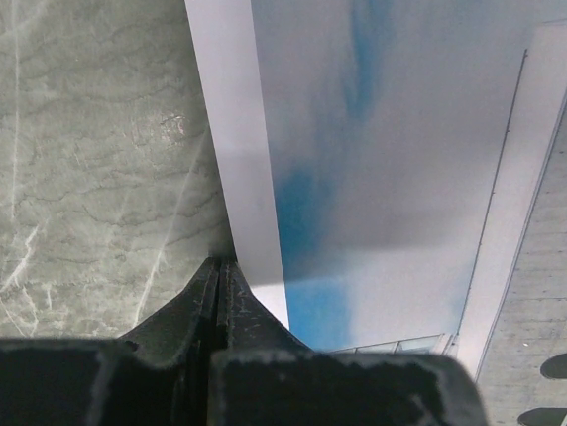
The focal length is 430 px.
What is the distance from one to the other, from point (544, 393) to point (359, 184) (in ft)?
0.424

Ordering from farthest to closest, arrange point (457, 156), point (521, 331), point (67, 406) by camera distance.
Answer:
point (521, 331), point (457, 156), point (67, 406)

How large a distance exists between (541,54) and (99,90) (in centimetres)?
10.8

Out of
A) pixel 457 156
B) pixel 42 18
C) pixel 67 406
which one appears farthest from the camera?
pixel 457 156

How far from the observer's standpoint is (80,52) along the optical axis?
10.4 cm

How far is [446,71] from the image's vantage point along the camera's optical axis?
106 millimetres

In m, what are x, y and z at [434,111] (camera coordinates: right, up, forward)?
(0.038, 0.026, 0.112)

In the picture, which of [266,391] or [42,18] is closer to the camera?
[266,391]

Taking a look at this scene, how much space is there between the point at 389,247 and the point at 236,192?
0.051 meters

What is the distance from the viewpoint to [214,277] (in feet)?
0.387

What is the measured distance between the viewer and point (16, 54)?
0.338 feet

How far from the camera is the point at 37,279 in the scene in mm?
152

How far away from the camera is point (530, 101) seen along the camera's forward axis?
11.1 centimetres

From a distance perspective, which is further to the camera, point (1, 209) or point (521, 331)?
point (521, 331)

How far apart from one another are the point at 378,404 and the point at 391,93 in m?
0.091

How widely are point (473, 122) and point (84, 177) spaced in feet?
0.362

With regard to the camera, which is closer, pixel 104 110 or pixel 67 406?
pixel 67 406

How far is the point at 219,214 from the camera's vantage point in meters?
0.136

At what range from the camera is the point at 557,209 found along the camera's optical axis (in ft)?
0.423

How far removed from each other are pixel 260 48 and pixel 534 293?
119mm

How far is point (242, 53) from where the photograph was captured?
0.103m

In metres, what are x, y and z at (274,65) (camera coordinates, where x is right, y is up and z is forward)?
(-0.003, 0.036, 0.105)

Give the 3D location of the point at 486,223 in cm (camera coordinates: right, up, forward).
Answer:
(5.9, -0.3, 13.2)
